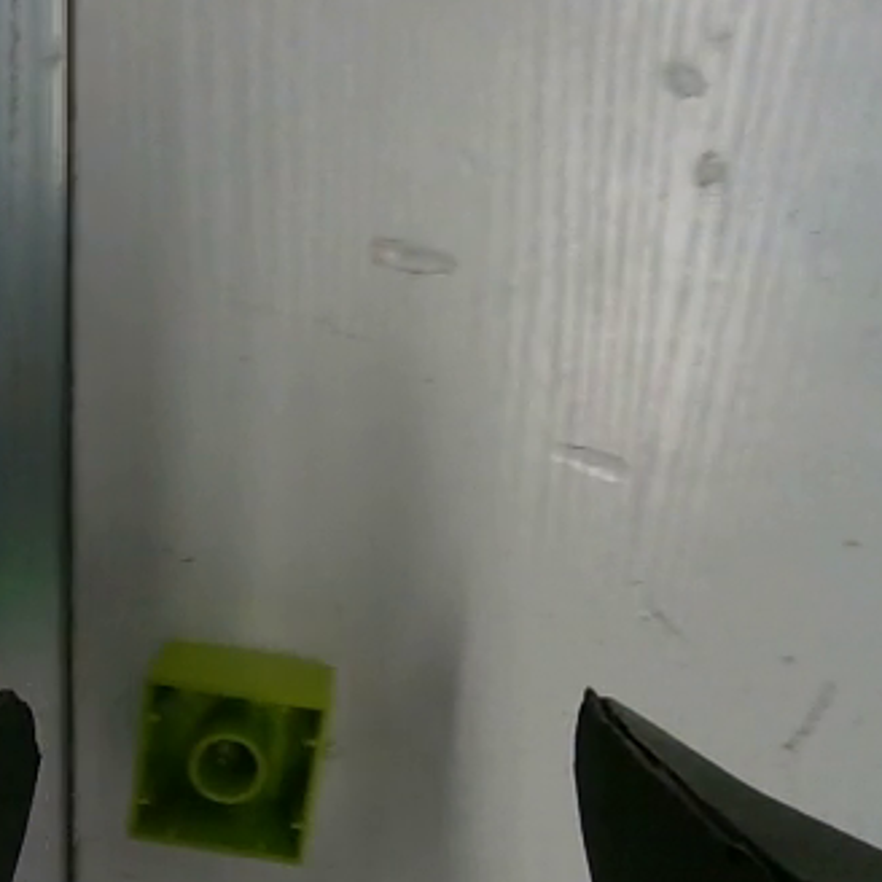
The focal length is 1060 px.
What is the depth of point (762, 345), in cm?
18.1
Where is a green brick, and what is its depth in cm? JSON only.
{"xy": [235, 719], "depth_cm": 18.5}
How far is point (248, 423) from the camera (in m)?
0.19
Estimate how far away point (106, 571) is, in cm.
19.5
